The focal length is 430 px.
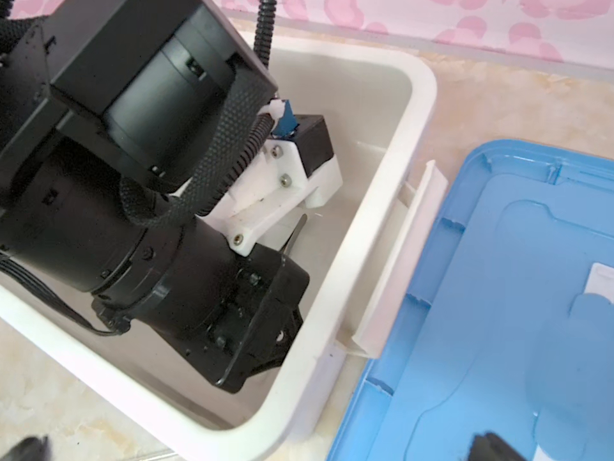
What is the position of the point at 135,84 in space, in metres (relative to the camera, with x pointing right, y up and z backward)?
(-0.056, 0.045, -0.132)

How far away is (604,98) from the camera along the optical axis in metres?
0.437

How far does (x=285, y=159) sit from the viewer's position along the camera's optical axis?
0.780ft

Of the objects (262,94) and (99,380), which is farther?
(99,380)

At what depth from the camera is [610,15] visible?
0.436m

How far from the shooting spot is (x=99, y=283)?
0.170m

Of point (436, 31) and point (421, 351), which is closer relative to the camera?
point (421, 351)

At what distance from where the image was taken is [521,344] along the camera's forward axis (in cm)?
33.6

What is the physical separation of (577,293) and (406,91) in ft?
0.666

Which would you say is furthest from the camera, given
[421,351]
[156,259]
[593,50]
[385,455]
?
[593,50]

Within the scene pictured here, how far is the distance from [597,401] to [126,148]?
0.331m

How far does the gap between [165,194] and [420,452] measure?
0.835 feet

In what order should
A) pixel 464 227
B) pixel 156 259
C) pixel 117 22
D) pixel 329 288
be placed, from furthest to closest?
pixel 464 227
pixel 329 288
pixel 156 259
pixel 117 22

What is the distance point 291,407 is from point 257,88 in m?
0.117

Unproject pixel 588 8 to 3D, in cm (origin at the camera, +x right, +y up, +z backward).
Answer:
(26.5, 20.1, -44.2)

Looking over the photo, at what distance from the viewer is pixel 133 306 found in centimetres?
18.2

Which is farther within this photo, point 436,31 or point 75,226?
point 436,31

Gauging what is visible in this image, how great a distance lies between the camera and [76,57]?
0.118m

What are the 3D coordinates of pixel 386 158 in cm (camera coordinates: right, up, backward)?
(4.0, 3.6, -23.1)

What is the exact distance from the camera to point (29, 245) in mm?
145

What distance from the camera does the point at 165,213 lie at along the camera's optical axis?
0.513ft

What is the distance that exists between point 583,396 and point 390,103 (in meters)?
0.223
